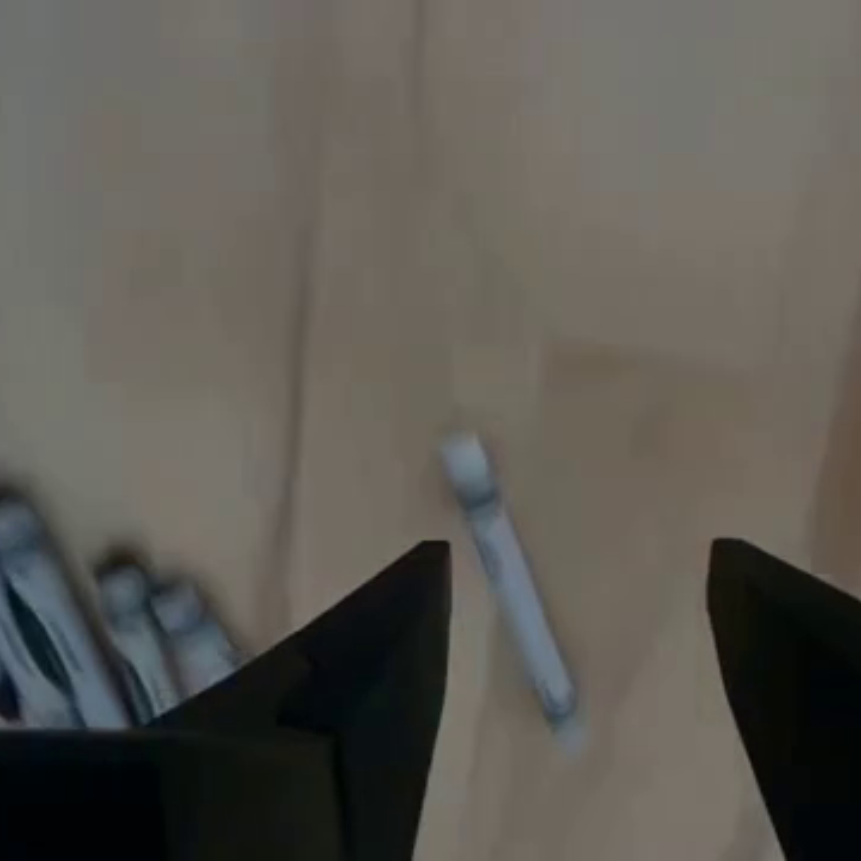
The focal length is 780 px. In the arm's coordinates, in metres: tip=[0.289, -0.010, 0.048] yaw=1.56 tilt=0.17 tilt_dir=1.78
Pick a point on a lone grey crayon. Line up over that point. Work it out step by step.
Lone grey crayon: pixel (510, 582)
Where the gripper would land: (515, 436)
Offset right in the image ≈ -0.002 m
Offset up in the image ≈ -0.035 m
Image right, in the arm's axes = (cos(yaw), sin(yaw)) = (cos(1.56), sin(1.56)) = (0.011, 1.000)
Image up, in the arm's axes = (-sin(yaw), cos(yaw)) = (-1.000, 0.011)
Move = offset right × image right + offset up × image up = -0.002 × (0.011, 1.000) + (-0.035) × (-1.000, 0.011) = (0.035, -0.002) m
Target = tip + move = (0.289, -0.010) + (0.035, -0.002) = (0.324, -0.012) m
Length of the move = √(0.035² + (-0.002)²) = 0.035 m
Lined up before the move (within 0.02 m)? 0.035 ≥ 0.02, so no
